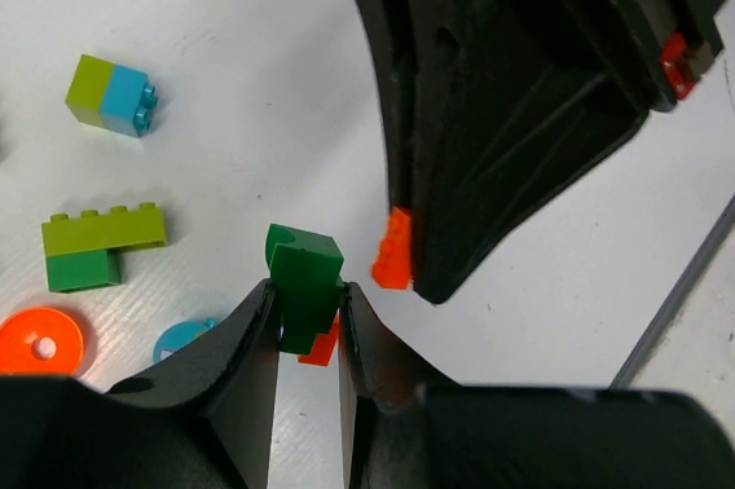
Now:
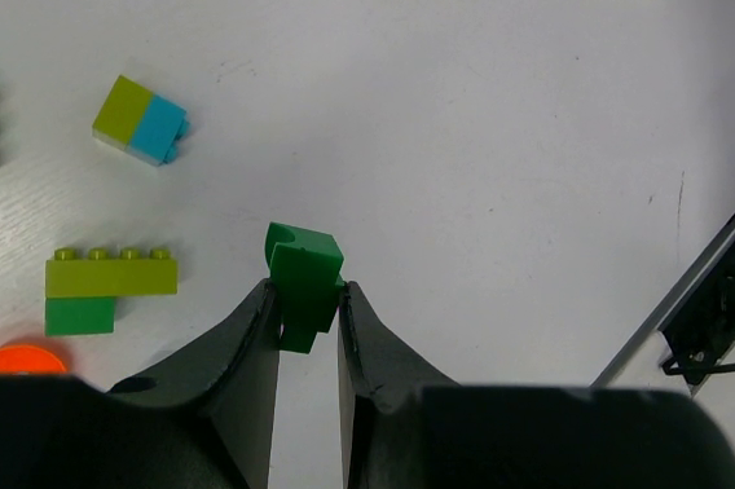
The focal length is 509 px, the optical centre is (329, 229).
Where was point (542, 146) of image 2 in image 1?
hidden
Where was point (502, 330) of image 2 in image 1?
[537, 247]
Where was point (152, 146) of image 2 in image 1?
[119, 108]
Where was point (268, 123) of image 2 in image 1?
[236, 81]
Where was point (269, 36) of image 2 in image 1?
[223, 6]
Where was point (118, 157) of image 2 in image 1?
[103, 135]
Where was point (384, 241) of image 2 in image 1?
[379, 172]
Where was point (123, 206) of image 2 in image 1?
[114, 177]
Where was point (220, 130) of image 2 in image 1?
[192, 95]
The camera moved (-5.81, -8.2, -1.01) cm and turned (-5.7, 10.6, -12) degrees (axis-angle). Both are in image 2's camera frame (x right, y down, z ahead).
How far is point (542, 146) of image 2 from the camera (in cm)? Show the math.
In image 1: hidden, so can't triangulate
Depth ≈ 42.1 cm
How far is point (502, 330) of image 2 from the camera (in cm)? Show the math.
In image 1: (537, 247)
Lens distortion: small
Corrected for the turn = (537, 247) rotated by (5.7, -10.6, 12) degrees = (431, 228)
Parallax in y = 228 − 330 = -102 px
Pixels from centre = 228 − 229 = -1 px
Depth = (focal length × move down − pixels from centre × move ahead) ÷ parallax = (509 × (-8.2) − (-1) × (-1.01)) ÷ (-102) = (-4173.8 − 1.01) ÷ (-102) = -4174.81 ÷ (-102) = 40.9 cm
